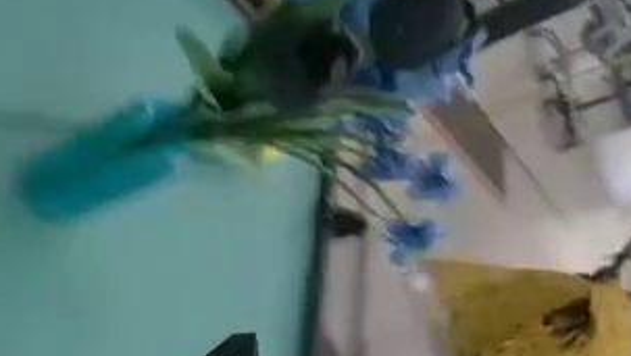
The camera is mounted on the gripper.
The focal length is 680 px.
Query: For the spot at (571, 36) and the spot at (30, 329), which is farther from the camera?
A: the spot at (571, 36) B: the spot at (30, 329)
Result: A
Query: What's the z-distance of the spot at (621, 38) from the camera?
A: 476 in B: 172 in C: 792 in D: 286 in
Result: B
Query: Give me the depth of the spot at (207, 188).
A: 13 in B: 24 in
Result: B
Query: Check: the spot at (125, 250) nearer than 8 in to camera?
A: No B: Yes
Result: A
Query: For this image, determine the depth of the spot at (78, 128).
A: 9 in B: 20 in C: 13 in D: 31 in
Result: B
Query: How far does the spot at (150, 282) lie from the point of view of this shot?
A: 21 in B: 10 in
Result: A
